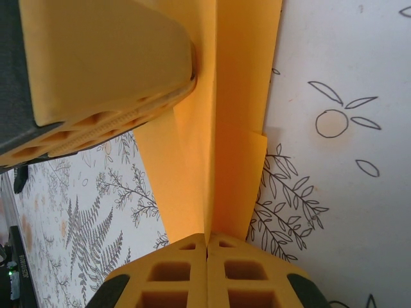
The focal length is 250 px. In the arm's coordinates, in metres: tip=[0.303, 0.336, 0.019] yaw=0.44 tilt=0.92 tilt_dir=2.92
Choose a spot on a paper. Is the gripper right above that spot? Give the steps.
Paper: pixel (226, 129)
Where the gripper would land: (219, 241)
Error right in the picture: about 0.011 m
Error up in the picture: about 0.041 m
Picture right, in the arm's axes = (cos(yaw), sin(yaw)) = (cos(0.44), sin(0.44)) = (0.905, 0.426)
Picture up, in the arm's axes = (-sin(yaw), cos(yaw)) = (-0.426, 0.905)
Move = error right * picture right + error up * picture up = 0.011 * (0.905, 0.426) + 0.041 * (-0.426, 0.905) = (-0.008, 0.042) m
New position = tip + move = (0.303, 0.336) + (-0.008, 0.042) = (0.295, 0.378) m
Length of the move = sqrt((-0.008)^2 + 0.042^2) = 0.043 m
Lined up (within 0.02 m)? 0.043 >= 0.02, so no
